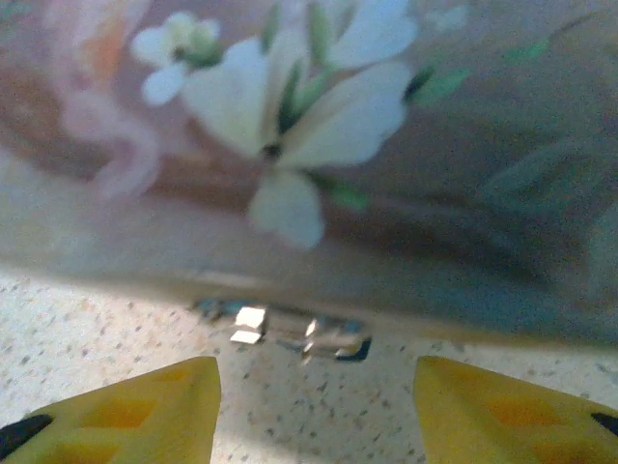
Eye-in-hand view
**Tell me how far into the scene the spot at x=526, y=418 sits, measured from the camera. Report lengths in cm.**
The spot at x=526, y=418 sits about 7.1cm away.

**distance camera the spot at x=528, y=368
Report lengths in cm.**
Around 10.9cm.

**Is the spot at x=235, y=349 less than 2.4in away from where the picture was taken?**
no

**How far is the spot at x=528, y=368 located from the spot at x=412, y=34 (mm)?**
Around 104mm, point to point.

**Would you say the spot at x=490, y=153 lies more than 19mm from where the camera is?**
yes

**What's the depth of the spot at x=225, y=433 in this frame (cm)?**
The depth is 11.9cm.

